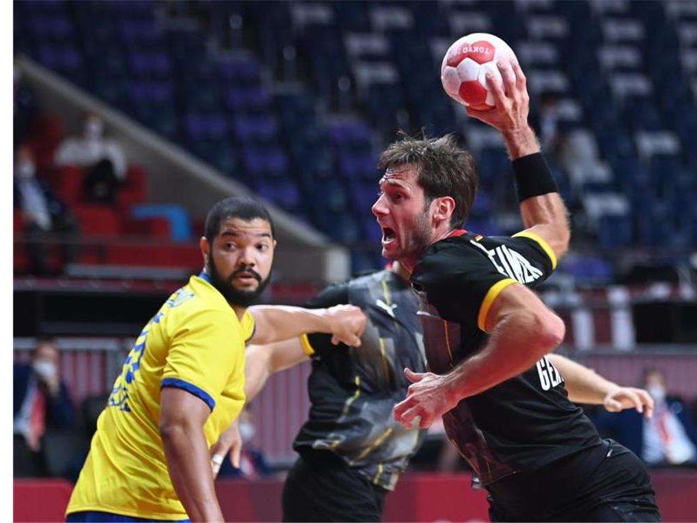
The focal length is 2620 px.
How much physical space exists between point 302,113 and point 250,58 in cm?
190

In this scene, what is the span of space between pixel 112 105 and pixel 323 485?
71.2 feet

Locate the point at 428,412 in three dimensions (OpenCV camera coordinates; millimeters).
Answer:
(225, 426, 7397)

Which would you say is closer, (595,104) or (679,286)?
(679,286)

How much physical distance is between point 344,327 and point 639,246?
2435 centimetres

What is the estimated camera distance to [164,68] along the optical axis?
33.2 metres

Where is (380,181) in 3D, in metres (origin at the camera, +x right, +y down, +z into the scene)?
(0.10, -0.25, 8.32)

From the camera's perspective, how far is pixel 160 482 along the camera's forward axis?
8402 millimetres

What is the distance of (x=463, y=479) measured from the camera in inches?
677

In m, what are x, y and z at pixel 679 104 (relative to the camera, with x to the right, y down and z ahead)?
(5.17, -2.46, 40.94)

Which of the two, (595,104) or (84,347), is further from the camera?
(595,104)

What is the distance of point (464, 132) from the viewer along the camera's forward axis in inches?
1415

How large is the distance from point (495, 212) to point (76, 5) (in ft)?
19.8

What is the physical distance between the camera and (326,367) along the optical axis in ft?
38.3

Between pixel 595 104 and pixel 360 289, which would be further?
pixel 595 104

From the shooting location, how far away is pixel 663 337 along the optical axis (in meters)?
23.9

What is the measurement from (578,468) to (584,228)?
26.9 m

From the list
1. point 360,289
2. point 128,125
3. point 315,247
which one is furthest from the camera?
point 128,125

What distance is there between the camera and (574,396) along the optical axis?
32.6 ft

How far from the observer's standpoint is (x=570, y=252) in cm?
2679

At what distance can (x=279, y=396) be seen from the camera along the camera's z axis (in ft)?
69.7

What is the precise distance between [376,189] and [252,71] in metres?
3.12

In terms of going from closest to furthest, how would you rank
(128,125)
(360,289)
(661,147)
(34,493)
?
1. (360,289)
2. (34,493)
3. (128,125)
4. (661,147)
